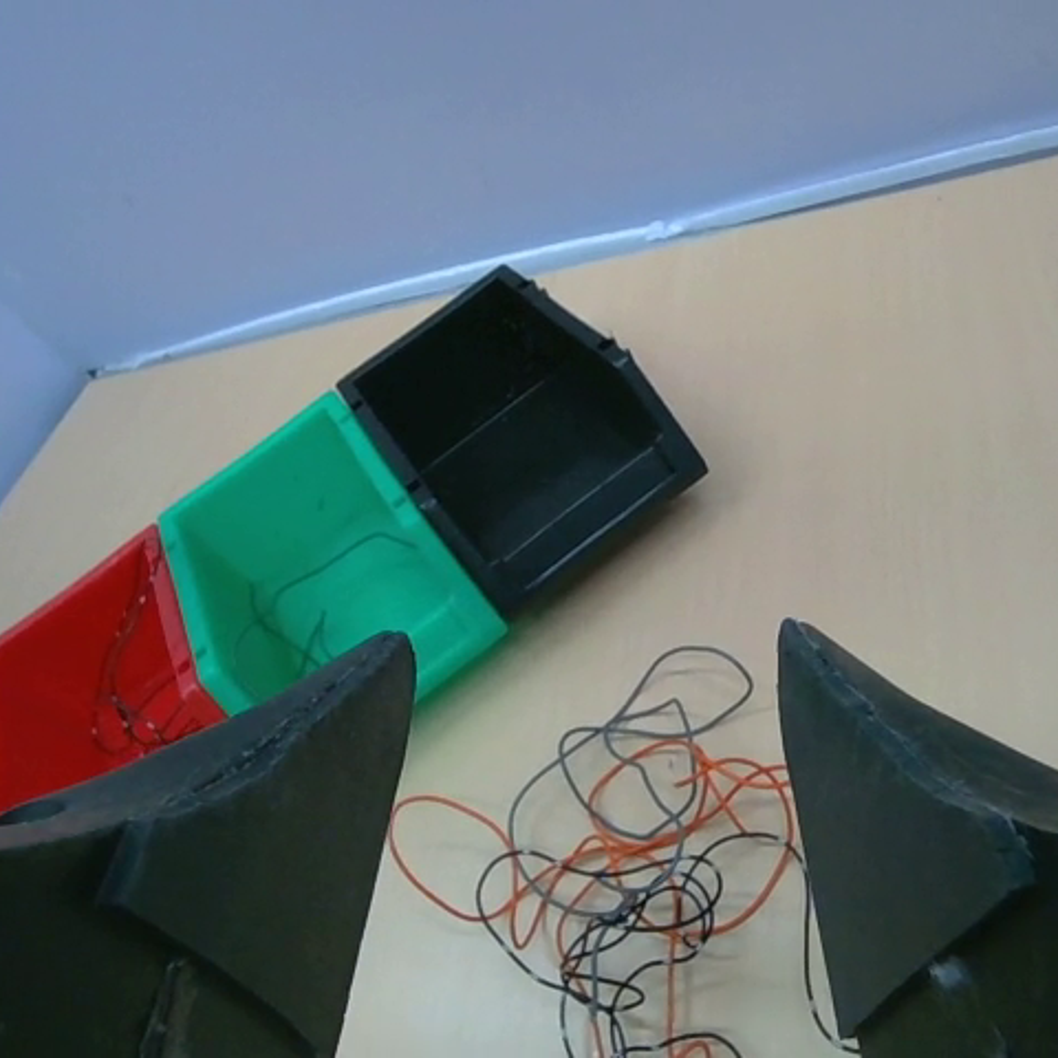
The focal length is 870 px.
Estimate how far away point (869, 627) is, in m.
0.362
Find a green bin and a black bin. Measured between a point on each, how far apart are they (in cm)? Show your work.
Green bin: at (303, 552), depth ≈ 52.1 cm
Black bin: at (523, 430), depth ≈ 52.3 cm
Gap in the image plane ≈ 15.1 cm
Depth gap = 52.3 - 52.1 = 0.2 cm
Total distance = sqrt(gap in the image plane^2 + depth gap^2) = sqrt(15.1^2 + 0.2^2) = 15.1 cm
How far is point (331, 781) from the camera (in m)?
0.107
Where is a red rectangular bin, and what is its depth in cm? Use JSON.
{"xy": [82, 688], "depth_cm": 48.7}
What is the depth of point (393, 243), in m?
0.675
